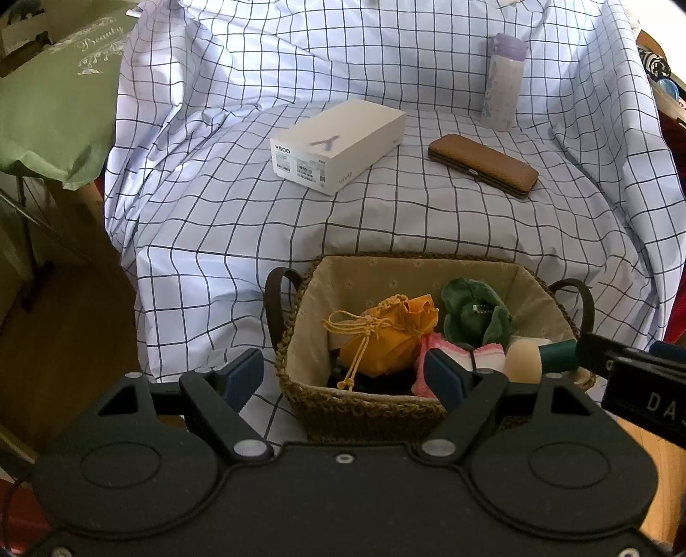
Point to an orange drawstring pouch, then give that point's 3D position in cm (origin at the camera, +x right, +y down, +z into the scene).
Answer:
(386, 339), at (2.7, 4.1, 21.4)

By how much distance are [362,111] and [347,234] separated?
7.91 inches

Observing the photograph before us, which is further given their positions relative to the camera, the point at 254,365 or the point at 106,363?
the point at 106,363

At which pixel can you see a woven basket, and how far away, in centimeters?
(369, 411), 17.0 centimeters

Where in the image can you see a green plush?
[472,313]

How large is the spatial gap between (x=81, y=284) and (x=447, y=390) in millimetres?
1486

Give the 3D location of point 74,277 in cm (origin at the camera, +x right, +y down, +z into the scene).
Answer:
(-121.9, -1.0, 105.0)

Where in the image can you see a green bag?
(52, 107)

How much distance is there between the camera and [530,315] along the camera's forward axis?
0.27 metres

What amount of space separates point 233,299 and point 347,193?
0.17 metres

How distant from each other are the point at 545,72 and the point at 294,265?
0.60m

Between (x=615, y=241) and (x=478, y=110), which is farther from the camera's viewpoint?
(x=478, y=110)

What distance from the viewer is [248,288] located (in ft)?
1.08

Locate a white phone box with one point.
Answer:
(339,146)

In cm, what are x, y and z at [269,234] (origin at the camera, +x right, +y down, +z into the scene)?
(-7.8, -4.6, 31.7)

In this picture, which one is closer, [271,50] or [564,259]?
[564,259]

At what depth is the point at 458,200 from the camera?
33.5 centimetres

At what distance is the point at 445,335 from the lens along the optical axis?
27.8 cm

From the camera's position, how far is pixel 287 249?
0.31 m

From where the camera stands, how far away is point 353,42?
474mm

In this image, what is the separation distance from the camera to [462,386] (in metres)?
0.10

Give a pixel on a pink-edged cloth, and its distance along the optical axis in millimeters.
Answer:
(485,356), 230 millimeters

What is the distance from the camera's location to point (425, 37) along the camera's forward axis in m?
0.45
